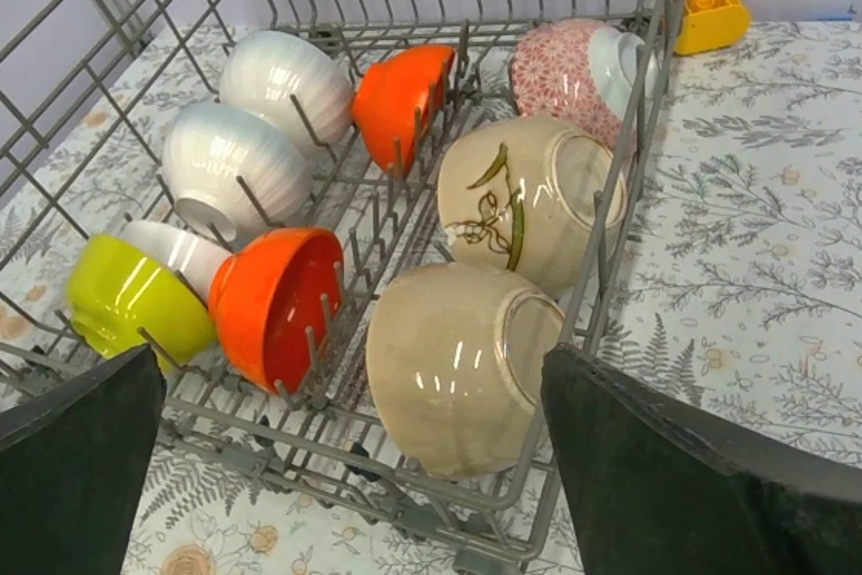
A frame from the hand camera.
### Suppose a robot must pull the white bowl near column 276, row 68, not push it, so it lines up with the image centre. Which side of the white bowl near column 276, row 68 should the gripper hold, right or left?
Right

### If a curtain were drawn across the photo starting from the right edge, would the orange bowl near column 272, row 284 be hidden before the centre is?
No

